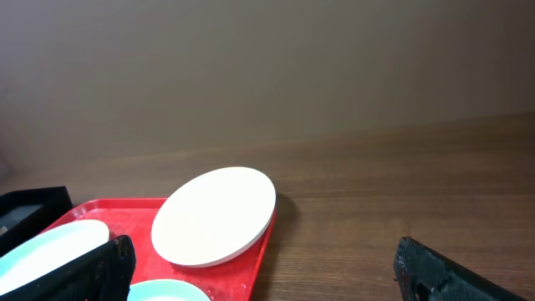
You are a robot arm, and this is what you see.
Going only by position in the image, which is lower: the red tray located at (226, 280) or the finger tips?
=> The red tray located at (226, 280).
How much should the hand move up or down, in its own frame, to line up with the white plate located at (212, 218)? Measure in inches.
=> Down 7.7 inches.
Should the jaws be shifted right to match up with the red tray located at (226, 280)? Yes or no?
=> No.
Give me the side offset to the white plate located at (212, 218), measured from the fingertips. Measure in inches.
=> Left 3.2 inches.
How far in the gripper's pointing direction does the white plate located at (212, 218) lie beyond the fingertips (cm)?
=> 25.9 centimetres.
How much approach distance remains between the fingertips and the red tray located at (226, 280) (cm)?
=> 14.7 centimetres.
